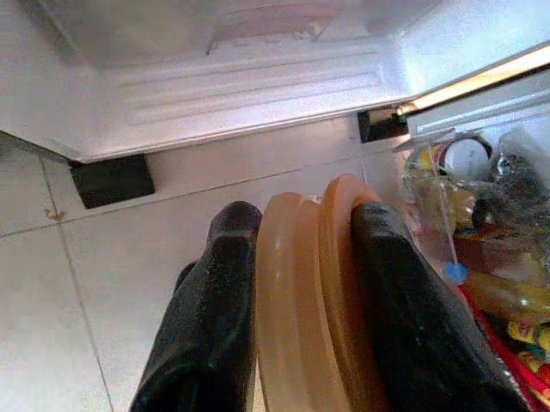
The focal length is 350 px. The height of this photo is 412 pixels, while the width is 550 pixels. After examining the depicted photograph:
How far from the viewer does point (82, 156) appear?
46.2 centimetres

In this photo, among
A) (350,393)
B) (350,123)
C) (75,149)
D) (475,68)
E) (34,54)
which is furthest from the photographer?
(350,123)

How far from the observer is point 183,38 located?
452 millimetres

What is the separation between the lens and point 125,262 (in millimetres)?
585

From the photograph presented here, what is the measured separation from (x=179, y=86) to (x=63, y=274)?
35.0cm

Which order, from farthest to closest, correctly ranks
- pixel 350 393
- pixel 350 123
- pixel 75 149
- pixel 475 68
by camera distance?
1. pixel 350 123
2. pixel 475 68
3. pixel 75 149
4. pixel 350 393

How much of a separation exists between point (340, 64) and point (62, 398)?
69.8 cm

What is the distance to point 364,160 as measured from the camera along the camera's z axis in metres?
0.691

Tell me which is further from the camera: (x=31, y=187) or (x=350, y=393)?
(x=31, y=187)

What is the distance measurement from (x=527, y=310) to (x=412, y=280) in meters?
0.637

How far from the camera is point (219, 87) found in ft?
1.700

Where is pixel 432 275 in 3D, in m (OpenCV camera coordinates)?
(0.031, 0.014, 0.069)

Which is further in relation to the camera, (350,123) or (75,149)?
(350,123)

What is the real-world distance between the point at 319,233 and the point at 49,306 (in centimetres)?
61.8

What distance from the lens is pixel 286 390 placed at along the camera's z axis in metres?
0.068

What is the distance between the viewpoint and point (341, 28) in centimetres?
53.4

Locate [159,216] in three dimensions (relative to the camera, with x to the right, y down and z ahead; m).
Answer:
(-0.199, 0.021, 0.598)

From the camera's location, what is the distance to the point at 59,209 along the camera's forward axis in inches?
21.82

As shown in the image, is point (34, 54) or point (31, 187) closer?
point (34, 54)

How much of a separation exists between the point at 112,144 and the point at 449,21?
541 mm

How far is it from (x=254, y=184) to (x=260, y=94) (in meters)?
0.168

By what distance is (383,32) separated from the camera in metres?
0.575

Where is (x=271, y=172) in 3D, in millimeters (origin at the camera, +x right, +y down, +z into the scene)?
(-8, -58, 646)
